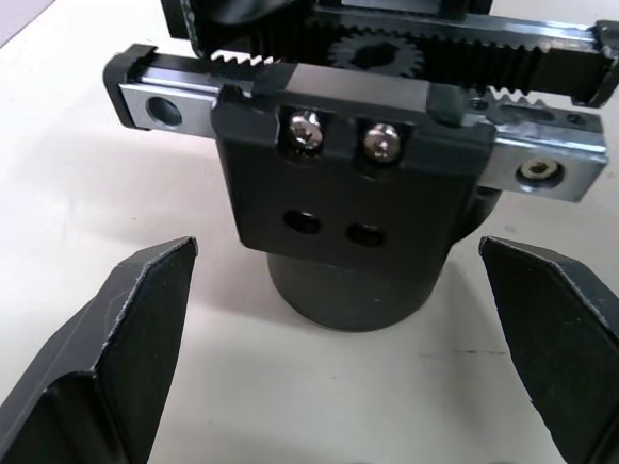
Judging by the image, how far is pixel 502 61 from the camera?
7.8 cm

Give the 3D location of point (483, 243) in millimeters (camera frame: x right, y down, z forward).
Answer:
(39, 2, 95)

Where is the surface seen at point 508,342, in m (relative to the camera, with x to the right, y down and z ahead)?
(0.042, 0.023, 0.089)

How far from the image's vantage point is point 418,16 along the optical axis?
78 mm

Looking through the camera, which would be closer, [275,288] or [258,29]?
[258,29]

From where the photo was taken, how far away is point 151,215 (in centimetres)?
12.2

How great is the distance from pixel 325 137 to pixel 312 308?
0.172ft

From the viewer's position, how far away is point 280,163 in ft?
0.218

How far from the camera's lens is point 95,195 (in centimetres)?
12.7

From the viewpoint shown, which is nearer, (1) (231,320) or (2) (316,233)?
(2) (316,233)

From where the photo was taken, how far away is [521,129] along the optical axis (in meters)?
0.068

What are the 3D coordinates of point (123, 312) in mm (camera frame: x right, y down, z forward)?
(-29, 12, 65)

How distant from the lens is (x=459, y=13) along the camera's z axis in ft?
0.252

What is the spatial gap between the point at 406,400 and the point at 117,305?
0.212ft

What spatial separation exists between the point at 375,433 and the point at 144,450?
0.047 metres

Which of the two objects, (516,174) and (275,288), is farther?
(275,288)

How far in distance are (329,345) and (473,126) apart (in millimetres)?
63

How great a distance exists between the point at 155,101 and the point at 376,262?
0.051 meters

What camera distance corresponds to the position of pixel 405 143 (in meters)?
0.062

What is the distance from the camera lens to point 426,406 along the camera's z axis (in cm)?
9.4
